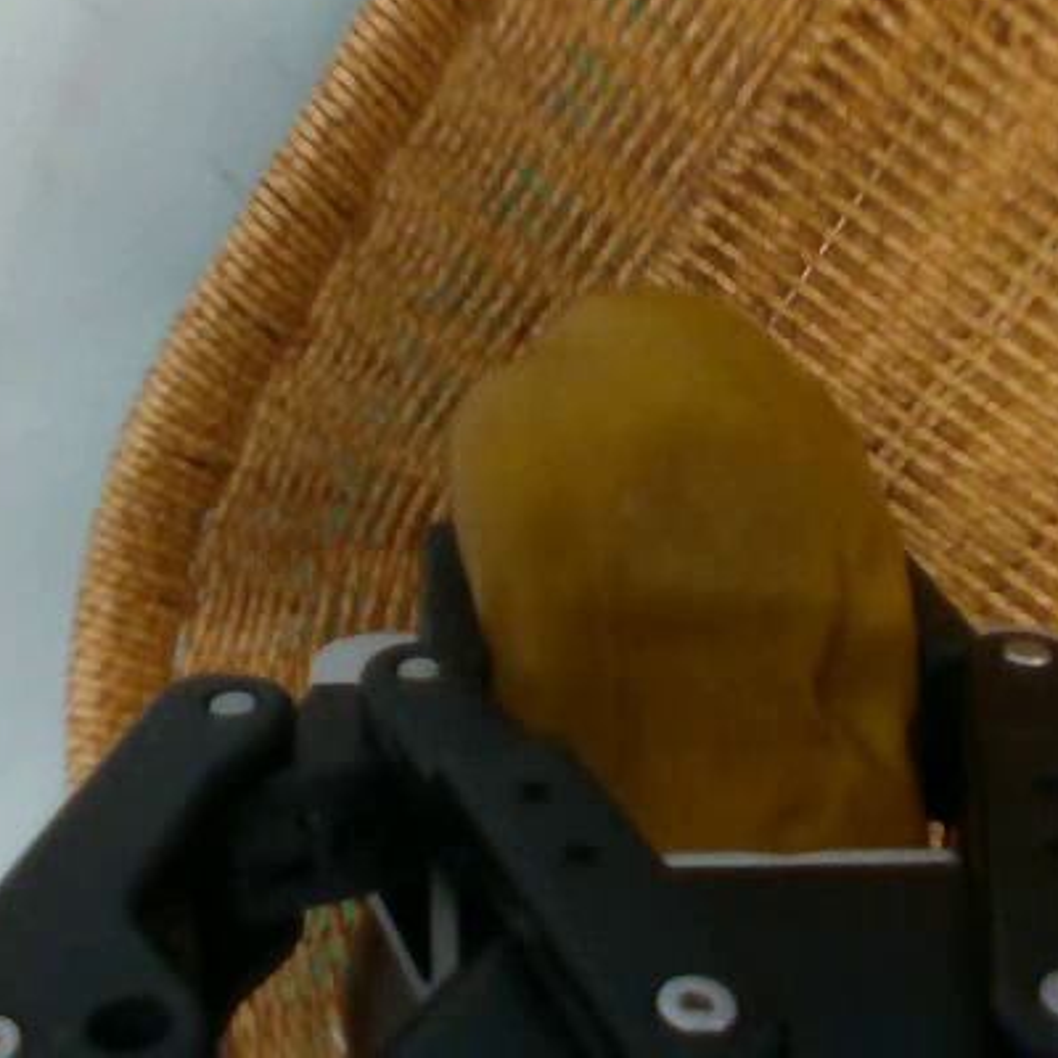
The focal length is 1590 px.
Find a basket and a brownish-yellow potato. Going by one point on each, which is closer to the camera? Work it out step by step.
Basket: pixel (345, 316), depth: about 28.8 cm
Brownish-yellow potato: pixel (689, 556), depth: about 15.4 cm
Comparison: 15.4 < 28.8
Answer: brownish-yellow potato
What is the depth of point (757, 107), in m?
0.298
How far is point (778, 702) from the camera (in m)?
0.149
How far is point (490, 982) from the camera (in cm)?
10.6
